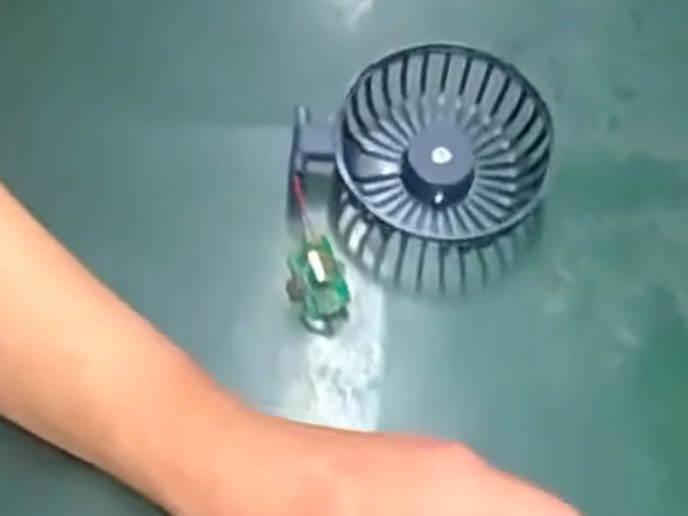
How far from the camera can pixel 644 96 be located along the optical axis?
0.429 metres

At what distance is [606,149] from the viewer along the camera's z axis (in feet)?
1.402

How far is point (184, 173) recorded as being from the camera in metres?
0.420

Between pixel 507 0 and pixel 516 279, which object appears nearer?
pixel 516 279

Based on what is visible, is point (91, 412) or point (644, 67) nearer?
point (91, 412)

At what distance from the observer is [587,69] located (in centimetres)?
43.5

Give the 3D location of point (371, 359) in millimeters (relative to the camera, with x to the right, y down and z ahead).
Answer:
(11, 41, 390)

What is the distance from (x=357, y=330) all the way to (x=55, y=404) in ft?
0.415

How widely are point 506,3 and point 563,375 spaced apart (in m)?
0.174

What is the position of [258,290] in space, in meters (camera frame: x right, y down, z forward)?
(-0.035, 0.013, 0.398)

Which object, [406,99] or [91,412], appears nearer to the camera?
[91,412]

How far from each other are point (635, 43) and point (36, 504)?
31.9 centimetres

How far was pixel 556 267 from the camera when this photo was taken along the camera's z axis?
398 millimetres

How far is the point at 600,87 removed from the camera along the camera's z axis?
0.432m

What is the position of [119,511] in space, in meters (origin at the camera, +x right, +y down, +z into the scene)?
(-0.085, 0.096, 0.367)

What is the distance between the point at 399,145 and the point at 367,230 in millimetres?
41

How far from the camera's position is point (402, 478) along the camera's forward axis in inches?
11.47

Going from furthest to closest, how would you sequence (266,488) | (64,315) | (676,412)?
1. (676,412)
2. (64,315)
3. (266,488)

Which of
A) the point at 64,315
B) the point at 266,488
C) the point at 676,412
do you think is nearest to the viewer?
the point at 266,488

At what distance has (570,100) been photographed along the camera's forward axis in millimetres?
430

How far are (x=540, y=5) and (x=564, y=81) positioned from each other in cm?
4.0

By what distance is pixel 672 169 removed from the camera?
0.422m

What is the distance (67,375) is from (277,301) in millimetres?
106
